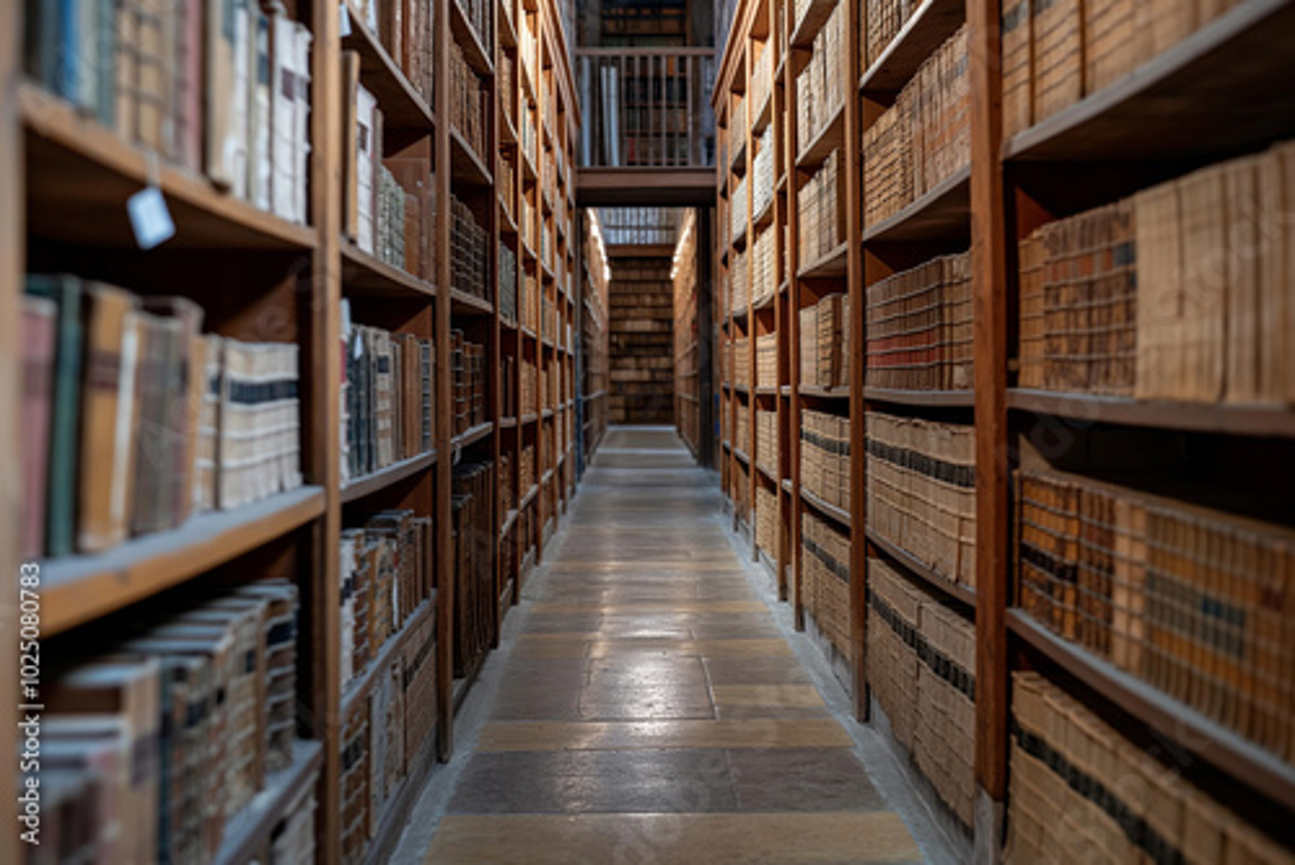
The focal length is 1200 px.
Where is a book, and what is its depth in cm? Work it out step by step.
Position in the image: (107, 418)
Opposite edges: (102, 550), (112, 288)
Apparent span = √((112 − 102)² + (550 − 288)²) = 262 px
Actual span ≈ 26.6 cm
Distance = focal length × actual span ÷ apparent span = 1200 × 26.6 ÷ 262 = 121.8 cm
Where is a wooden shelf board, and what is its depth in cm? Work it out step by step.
Position in the image: (120, 172)
Opposite edges: (27, 151), (309, 249)
Apparent span = √((309 − 27)² + (249 − 151)²) = 299 px
Actual span ≈ 32.2 cm
Distance = focal length × actual span ÷ apparent span = 1200 × 32.2 ÷ 299 = 129.2 cm
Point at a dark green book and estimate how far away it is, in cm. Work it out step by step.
Position in the image: (63, 410)
Opposite edges: (63, 275), (63, 555)
Apparent span = 555 − 275 = 280 px
Actual span ≈ 27.2 cm
Distance = focal length × actual span ÷ apparent span = 1200 × 27.2 ÷ 280 = 116.6 cm
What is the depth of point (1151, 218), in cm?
156.3
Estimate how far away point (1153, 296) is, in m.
1.557
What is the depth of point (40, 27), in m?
1.097
